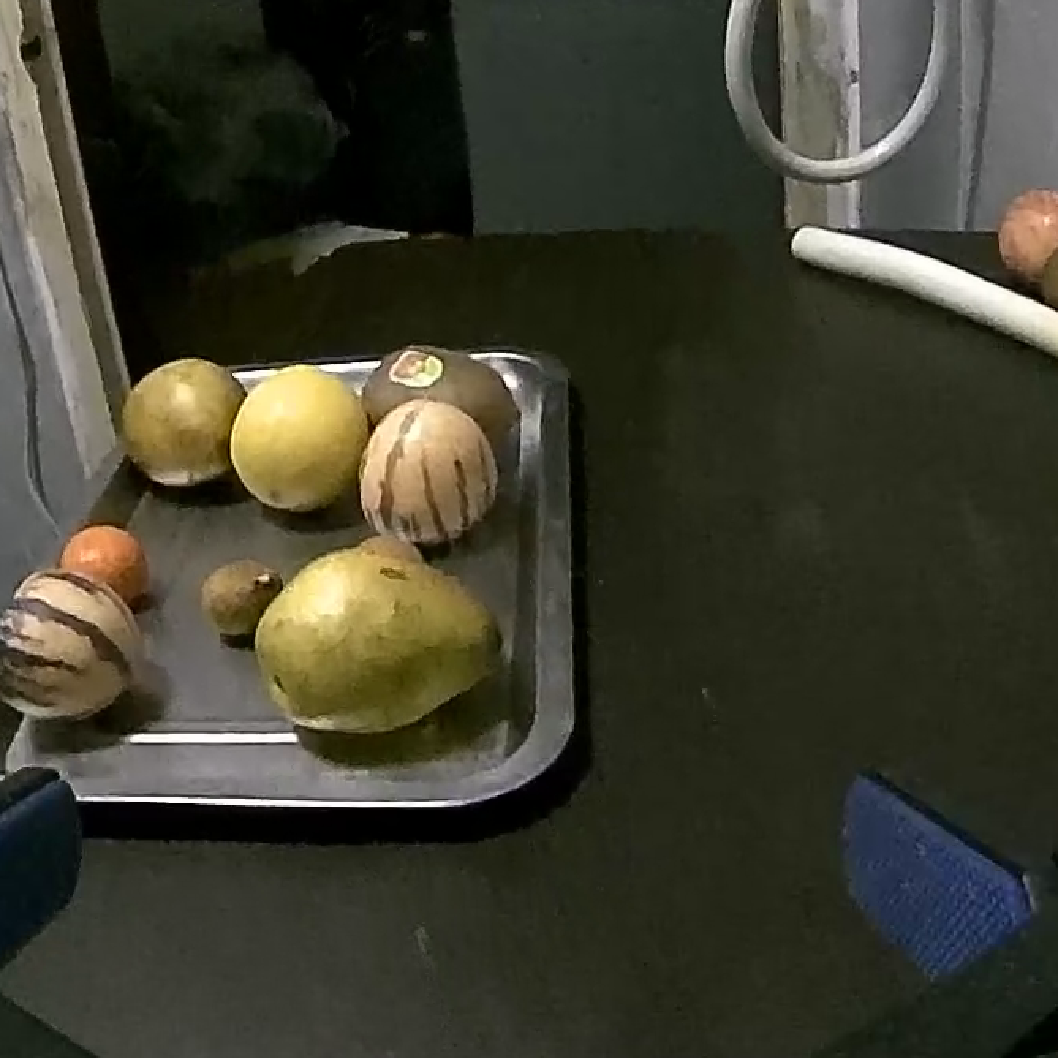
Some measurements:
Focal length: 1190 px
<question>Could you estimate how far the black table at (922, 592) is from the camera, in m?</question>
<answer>0.397 meters.</answer>
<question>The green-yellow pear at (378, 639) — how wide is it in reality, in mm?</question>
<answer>68 millimeters.</answer>
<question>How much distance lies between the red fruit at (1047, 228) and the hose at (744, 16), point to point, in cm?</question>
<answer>29.9 centimeters.</answer>
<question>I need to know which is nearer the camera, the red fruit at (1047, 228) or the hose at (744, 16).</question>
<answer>The red fruit.</answer>
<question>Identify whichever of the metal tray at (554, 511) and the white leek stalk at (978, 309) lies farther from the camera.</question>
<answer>The white leek stalk.</answer>
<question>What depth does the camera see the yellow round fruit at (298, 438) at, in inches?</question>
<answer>18.2 inches.</answer>
